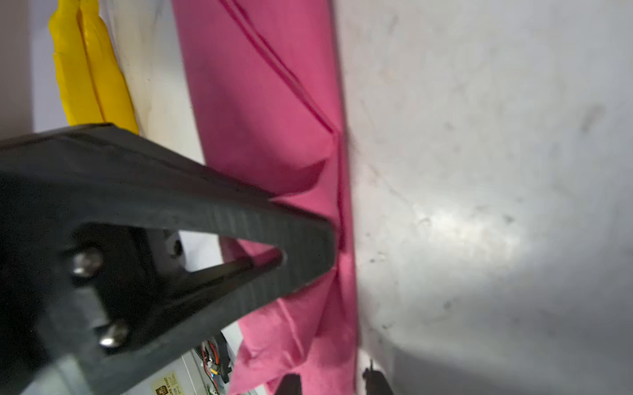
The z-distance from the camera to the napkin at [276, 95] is 8cm.
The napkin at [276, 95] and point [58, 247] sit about 6cm from each other.
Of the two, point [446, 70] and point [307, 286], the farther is point [307, 286].
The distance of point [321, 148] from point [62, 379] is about 9cm.
